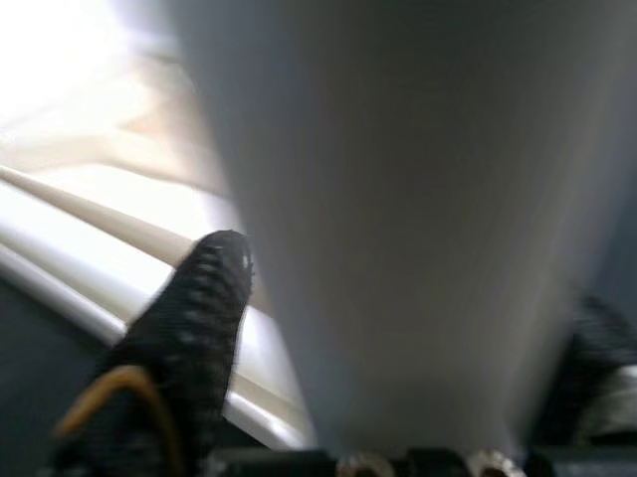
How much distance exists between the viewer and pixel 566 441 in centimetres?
6.1

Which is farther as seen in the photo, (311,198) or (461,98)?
(311,198)

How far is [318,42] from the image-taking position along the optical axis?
48mm

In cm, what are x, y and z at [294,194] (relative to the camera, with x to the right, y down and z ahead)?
(-0.5, -0.7, 7.4)

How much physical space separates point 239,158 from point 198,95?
0.013 m

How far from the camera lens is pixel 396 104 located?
5.3cm

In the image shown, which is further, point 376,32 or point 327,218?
point 327,218

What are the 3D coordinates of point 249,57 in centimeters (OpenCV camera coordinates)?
(-1.0, -2.6, 5.9)

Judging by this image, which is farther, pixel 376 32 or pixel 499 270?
pixel 499 270

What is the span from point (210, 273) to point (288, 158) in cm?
2.6

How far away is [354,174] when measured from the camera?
6.8cm

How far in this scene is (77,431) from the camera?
2.09 inches

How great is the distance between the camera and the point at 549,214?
6.4 centimetres

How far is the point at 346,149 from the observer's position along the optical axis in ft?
0.209

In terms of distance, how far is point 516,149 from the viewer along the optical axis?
0.054 meters

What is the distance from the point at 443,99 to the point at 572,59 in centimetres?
1.5

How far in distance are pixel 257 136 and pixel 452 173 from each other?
1.29 inches

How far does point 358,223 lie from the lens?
0.074 metres

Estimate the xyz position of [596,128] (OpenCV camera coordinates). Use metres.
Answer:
(0.054, -0.021, 0.078)
